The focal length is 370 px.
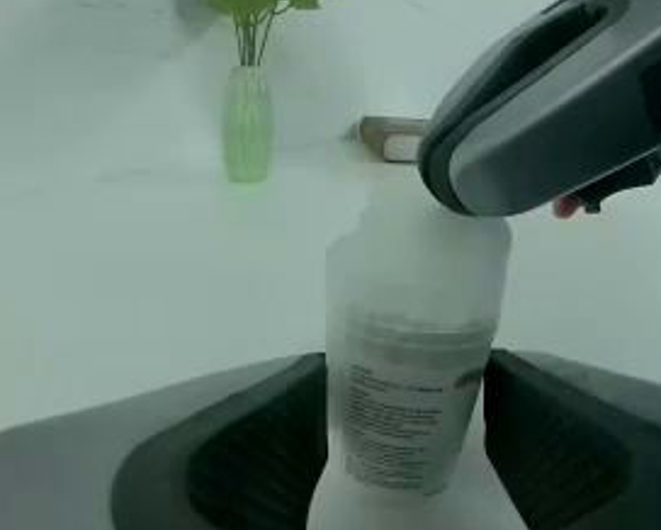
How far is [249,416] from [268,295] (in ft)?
0.539

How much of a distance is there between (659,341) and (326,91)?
0.623m

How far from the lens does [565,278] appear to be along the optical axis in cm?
24.2

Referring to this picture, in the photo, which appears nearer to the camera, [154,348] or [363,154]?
[154,348]

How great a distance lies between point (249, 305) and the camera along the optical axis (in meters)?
0.224

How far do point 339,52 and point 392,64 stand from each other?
191 mm

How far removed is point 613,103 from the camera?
0.205 feet

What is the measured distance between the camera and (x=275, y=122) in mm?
568

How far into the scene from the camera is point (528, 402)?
75mm

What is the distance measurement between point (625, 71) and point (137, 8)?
0.483 meters

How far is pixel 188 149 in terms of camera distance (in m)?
0.475

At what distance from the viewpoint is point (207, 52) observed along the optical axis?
432 millimetres

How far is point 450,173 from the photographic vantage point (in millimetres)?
86

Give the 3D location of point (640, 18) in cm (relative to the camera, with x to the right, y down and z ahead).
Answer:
(7.8, -6.1, 5.8)

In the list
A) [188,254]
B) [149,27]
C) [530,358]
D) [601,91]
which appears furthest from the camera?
[149,27]

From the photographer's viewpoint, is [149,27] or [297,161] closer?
[149,27]

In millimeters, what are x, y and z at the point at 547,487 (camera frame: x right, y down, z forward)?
(44, 51, 68)
